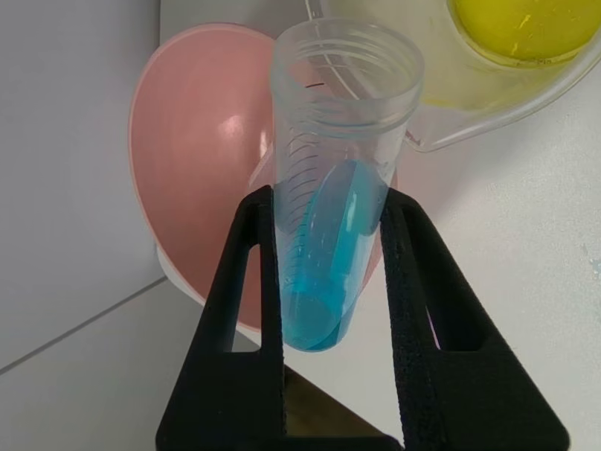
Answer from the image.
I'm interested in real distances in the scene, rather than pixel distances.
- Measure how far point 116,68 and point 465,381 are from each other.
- 30.1cm
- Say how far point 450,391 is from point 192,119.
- 23.0cm
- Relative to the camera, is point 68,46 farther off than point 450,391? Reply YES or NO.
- YES
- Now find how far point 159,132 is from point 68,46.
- 7.8cm
